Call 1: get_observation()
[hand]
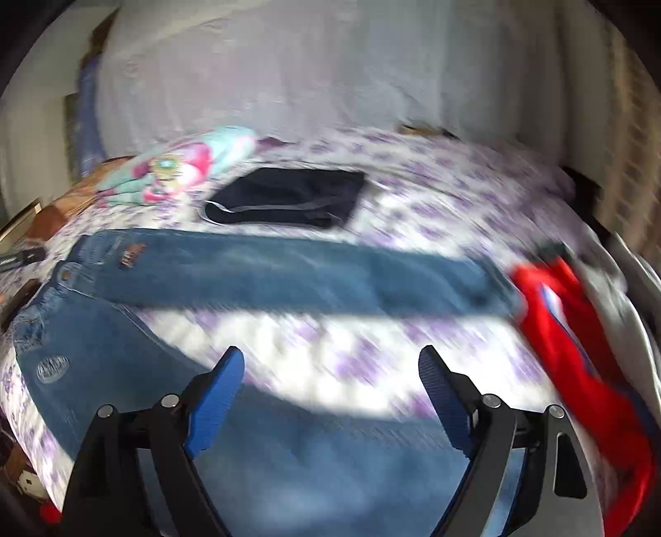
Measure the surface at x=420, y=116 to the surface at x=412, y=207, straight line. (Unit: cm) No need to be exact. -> About 35 centimeters.
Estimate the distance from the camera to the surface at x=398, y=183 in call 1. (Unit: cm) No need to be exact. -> About 52 centimeters.
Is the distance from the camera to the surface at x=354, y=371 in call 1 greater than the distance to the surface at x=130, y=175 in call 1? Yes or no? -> No.
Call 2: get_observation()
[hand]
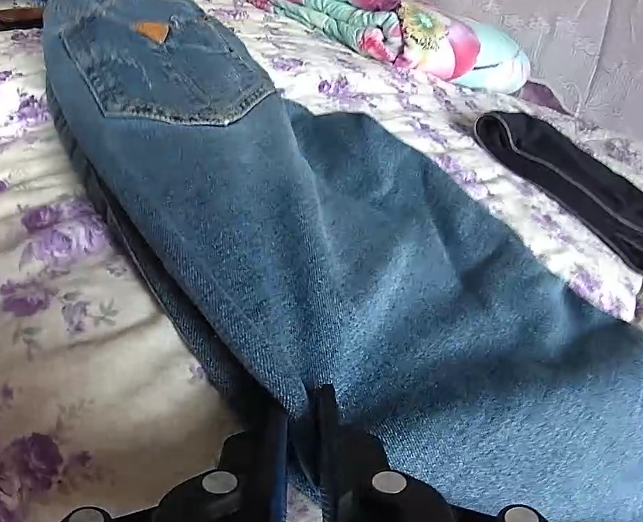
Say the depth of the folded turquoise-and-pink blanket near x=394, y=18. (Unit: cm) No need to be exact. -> About 56 centimeters.
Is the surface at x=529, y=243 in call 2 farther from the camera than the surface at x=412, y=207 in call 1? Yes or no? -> No.
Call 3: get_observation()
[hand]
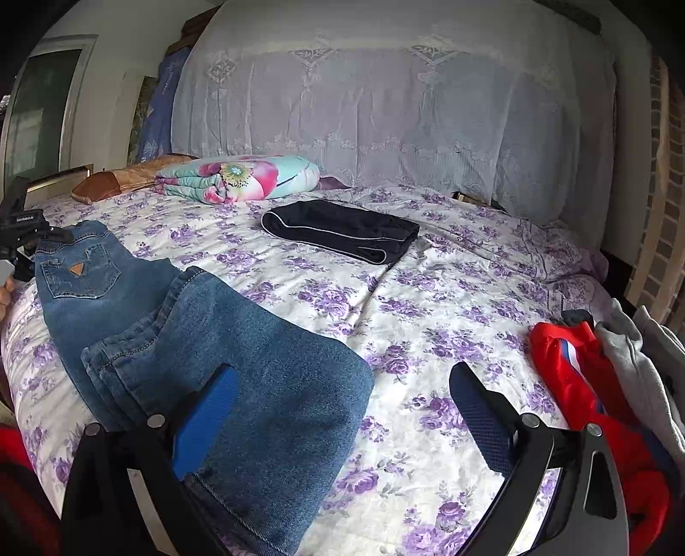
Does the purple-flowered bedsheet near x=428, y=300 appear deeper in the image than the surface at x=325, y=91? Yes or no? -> No.
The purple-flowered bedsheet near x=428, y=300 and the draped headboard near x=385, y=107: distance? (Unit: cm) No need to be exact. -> About 73 centimeters.
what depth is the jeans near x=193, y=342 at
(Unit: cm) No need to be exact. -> About 16 centimeters.
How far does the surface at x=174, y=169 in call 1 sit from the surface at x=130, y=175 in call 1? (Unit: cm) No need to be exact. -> About 16 centimeters.
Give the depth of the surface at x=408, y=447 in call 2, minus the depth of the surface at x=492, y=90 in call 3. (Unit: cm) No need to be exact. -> -43 centimeters.
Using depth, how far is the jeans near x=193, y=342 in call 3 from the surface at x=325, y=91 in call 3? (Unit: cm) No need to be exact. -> About 98 centimeters.
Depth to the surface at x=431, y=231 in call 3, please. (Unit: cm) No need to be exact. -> About 64 centimeters.
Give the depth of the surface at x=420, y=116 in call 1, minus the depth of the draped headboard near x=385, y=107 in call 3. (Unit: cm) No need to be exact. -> -15 centimeters.
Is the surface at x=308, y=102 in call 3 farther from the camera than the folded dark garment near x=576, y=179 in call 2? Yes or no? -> Yes.
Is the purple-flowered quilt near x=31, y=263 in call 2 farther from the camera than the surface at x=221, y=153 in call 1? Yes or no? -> No.
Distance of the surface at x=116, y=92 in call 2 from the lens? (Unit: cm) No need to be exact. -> About 18 centimeters.
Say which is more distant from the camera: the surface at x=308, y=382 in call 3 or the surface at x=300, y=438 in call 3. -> The surface at x=308, y=382 in call 3.
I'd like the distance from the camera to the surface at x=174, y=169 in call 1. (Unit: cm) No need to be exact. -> About 47 centimeters.
